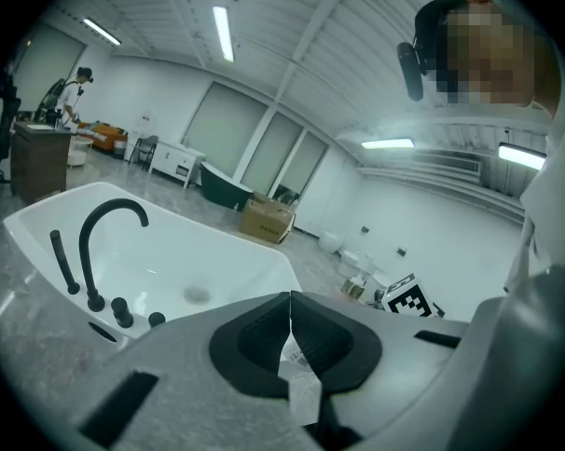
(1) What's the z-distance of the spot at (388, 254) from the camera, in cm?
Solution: 269 centimetres.
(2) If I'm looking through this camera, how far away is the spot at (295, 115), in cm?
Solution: 317 centimetres.
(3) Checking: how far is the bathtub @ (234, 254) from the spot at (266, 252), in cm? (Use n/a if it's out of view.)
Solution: 23 centimetres.
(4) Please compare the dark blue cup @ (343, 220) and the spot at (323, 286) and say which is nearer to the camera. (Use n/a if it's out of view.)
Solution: n/a
